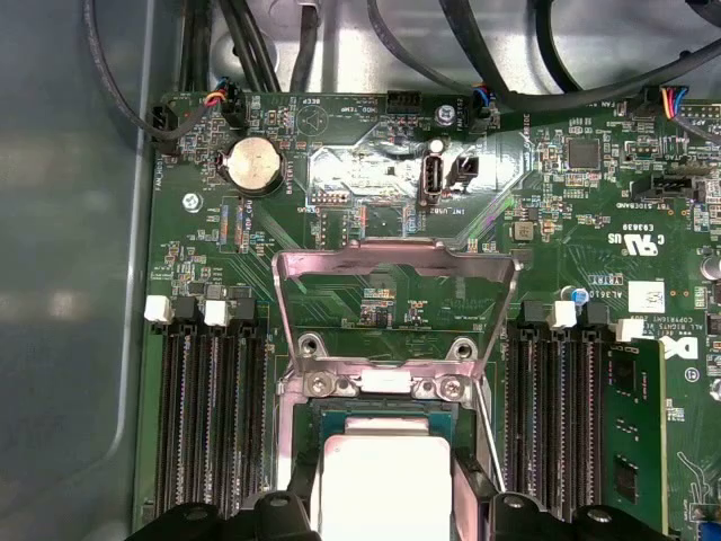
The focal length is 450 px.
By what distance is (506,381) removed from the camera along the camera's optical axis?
0.519 ft

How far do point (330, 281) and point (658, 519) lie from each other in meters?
0.123

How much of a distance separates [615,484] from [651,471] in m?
0.020

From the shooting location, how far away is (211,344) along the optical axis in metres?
0.160

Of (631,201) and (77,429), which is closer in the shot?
(77,429)

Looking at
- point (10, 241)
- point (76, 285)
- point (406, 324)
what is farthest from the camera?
point (406, 324)

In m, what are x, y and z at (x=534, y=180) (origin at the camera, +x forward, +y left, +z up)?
(0.166, -0.065, 0.035)

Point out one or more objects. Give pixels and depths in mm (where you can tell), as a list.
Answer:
- cpu cover [398, 259]
- motherboard [586, 203]: 164 mm

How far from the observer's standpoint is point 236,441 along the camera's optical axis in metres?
0.160

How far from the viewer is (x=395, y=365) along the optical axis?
0.158 metres

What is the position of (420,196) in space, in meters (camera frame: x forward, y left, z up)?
(0.166, -0.022, 0.029)

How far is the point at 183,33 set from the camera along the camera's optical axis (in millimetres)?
189

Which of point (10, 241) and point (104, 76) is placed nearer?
point (10, 241)

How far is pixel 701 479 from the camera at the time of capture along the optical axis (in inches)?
6.14

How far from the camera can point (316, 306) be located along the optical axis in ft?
0.538

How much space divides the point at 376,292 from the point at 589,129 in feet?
0.332

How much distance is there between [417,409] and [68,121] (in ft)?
0.460

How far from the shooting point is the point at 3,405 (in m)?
0.106
